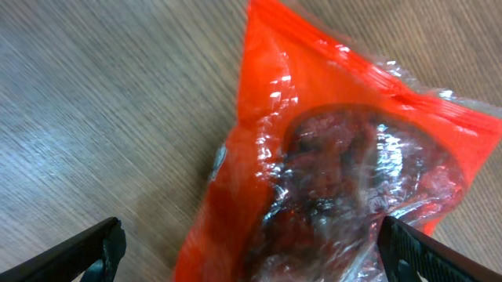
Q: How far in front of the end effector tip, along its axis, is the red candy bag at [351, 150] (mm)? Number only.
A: 22
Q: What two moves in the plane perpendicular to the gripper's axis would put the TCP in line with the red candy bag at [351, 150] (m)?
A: 0.042 to the right, then 0.023 up
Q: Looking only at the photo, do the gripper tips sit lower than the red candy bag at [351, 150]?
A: yes
